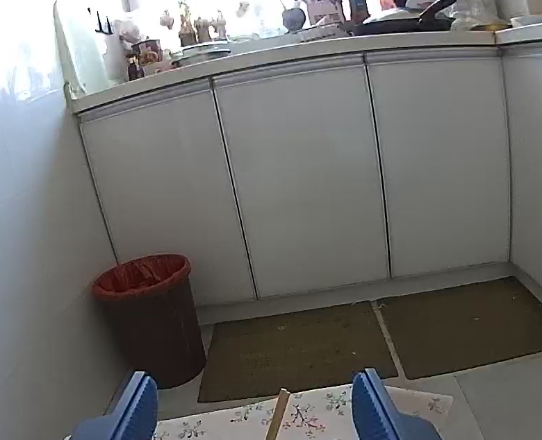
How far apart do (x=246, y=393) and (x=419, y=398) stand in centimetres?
52.0

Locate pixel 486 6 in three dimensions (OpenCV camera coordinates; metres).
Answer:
(0.800, -0.824, 1.315)

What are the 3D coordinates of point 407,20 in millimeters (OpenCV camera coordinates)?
(398, -596, 1120)

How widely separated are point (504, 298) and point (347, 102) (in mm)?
734

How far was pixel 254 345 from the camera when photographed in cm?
117.1

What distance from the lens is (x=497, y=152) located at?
110.1 cm

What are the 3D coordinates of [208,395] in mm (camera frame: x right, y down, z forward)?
(-156, 435, 993)

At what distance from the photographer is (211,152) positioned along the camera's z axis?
113.6cm

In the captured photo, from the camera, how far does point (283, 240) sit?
3.964 feet

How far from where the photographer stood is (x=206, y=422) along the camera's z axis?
0.528m

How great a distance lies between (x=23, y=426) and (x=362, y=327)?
35.67 inches

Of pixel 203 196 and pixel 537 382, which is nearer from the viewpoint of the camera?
pixel 537 382

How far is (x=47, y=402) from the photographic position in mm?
753

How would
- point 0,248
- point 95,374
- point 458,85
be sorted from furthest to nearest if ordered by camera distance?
point 458,85
point 95,374
point 0,248

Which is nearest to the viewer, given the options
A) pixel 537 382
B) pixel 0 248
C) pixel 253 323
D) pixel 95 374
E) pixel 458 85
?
pixel 0 248

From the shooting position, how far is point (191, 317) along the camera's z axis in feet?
3.532

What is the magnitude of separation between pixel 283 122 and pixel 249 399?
0.704 m

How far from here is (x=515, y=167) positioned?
108.0 cm

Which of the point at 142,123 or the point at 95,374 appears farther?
the point at 142,123

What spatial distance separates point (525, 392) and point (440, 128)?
0.709m

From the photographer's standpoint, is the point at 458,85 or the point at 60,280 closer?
the point at 60,280

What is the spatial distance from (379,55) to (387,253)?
559 mm

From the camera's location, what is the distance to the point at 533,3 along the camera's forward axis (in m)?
1.151
